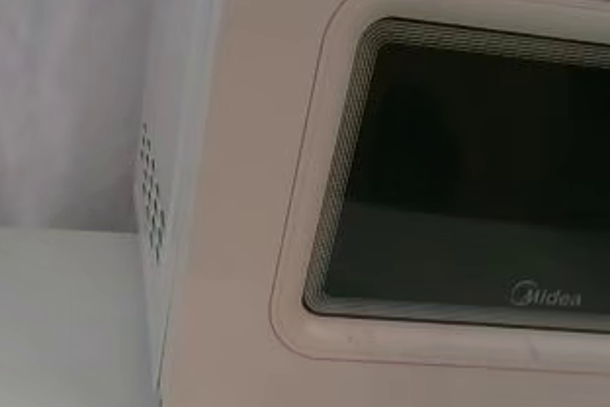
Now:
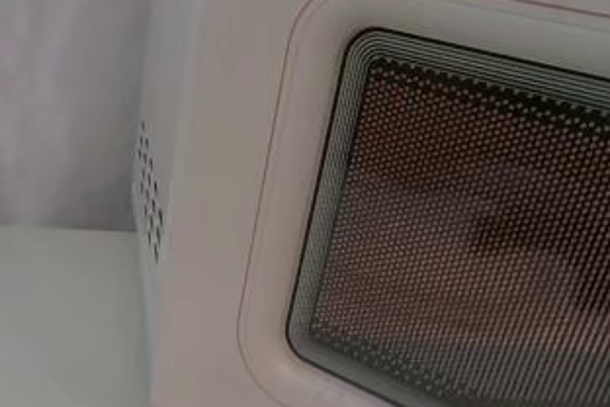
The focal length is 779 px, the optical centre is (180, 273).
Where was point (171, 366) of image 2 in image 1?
[172, 366]
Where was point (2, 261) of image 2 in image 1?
[4, 262]
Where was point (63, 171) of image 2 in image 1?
[64, 172]
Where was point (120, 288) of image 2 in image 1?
[121, 289]
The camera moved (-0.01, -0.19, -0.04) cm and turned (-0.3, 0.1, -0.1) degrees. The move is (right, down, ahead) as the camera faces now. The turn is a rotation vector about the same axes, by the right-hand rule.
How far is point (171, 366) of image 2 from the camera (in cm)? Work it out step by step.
Match in image 1: (172, 366)
Lens distortion: small
Corrected for the turn = (172, 366) rotated by (0.3, -0.1, 0.1) degrees = (170, 362)
Shift in y = 362 - 366 = -4 px, too small to triangulate
Depth ≈ 33.5 cm
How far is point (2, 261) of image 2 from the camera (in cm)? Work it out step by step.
Match in image 1: (4, 262)
Lens distortion: small
Corrected for the turn = (4, 262) rotated by (0.3, -0.1, 0.1) degrees = (3, 258)
Shift in y = 258 - 261 = -3 px, too small to triangulate
Depth ≈ 51.4 cm
